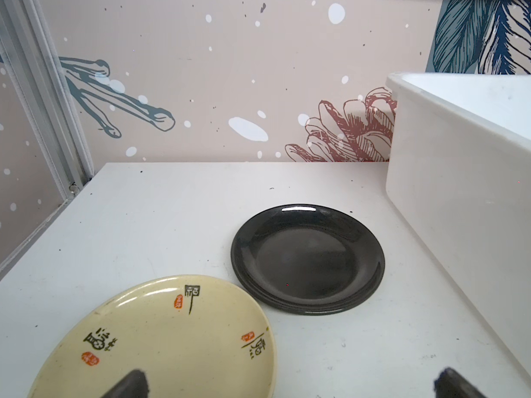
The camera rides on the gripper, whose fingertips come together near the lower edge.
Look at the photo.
Moving straight along its axis, the tool tip reaches the level of the black plate at pixel 307,257 after 0.19 meters.
The off-center distance of the black plate at pixel 307,257 from the gripper centerline is 0.02 meters right.
Along the gripper's pointing direction, the cream plate at pixel 184,327 lies ahead of the fingertips by 0.11 meters.
In this image, the cream plate at pixel 184,327 sits on the gripper's left.
